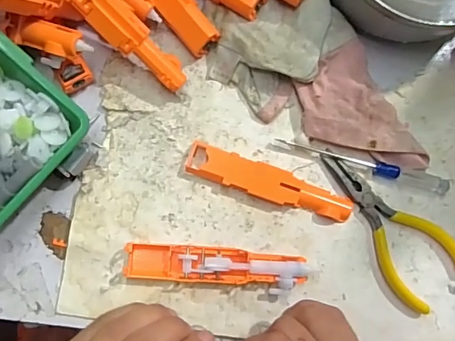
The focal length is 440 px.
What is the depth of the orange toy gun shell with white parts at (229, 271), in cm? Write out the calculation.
Edge pixels: (125, 258), (309, 275)
True size ≈ 12.6 cm
Size in pixels = sqrt((309 - 125)^2 + (275 - 258)^2) = 185 px
Distance from the camera = focal length * true size / size in pixels = 440 * 12.6 / 185 = 30.0 cm
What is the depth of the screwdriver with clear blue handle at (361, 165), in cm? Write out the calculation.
Edge pixels: (273, 139), (449, 189)
True size ≈ 13.1 cm
Size in pixels = sqrt((449 - 273)^2 + (189 - 139)^2) = 183 px
Distance from the camera = focal length * true size / size in pixels = 440 * 13.1 / 183 = 31.5 cm
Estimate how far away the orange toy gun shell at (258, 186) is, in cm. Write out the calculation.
Edge pixels: (187, 154), (351, 212)
True size ≈ 12.3 cm
Size in pixels = sqrt((351 - 187)^2 + (212 - 154)^2) = 174 px
Distance from the camera = focal length * true size / size in pixels = 440 * 12.3 / 174 = 31.1 cm
